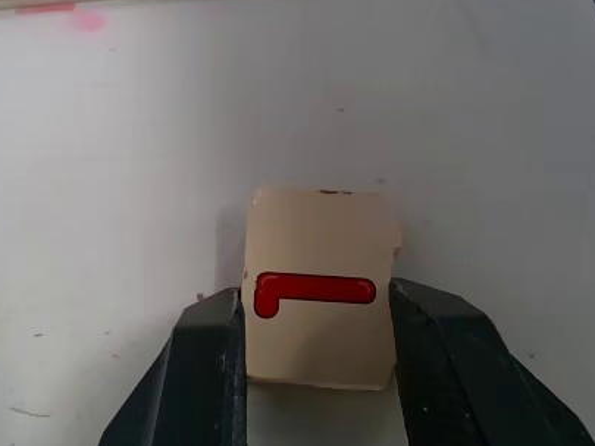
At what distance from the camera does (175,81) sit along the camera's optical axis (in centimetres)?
12.9

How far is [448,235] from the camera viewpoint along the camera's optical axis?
0.383ft

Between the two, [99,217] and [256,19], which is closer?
[99,217]

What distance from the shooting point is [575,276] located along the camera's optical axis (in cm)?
11.4

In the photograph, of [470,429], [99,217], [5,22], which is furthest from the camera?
[5,22]

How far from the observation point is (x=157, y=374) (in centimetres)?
7.3

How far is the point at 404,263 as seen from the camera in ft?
0.37

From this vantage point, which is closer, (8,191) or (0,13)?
(8,191)

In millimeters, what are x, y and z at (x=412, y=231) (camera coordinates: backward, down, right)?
(-117, 2, 23)

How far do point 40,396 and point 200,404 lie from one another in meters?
0.04

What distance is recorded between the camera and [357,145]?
0.409 ft

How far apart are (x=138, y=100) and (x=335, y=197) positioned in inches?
2.02

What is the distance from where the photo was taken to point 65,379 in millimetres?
97

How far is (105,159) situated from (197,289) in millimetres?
35

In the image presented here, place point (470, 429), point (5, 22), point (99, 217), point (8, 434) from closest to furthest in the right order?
point (470, 429) → point (8, 434) → point (99, 217) → point (5, 22)

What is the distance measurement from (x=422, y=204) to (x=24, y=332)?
0.263 ft

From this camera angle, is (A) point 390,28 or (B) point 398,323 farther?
(A) point 390,28

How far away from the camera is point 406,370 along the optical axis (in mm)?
93

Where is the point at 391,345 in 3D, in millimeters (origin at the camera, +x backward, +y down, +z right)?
(-97, 21, 16)

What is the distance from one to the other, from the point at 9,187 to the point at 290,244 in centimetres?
5.9

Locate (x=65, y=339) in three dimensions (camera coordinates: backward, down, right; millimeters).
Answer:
(-100, 21, -41)

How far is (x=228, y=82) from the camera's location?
13.0 centimetres

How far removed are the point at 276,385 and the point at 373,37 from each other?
85 millimetres
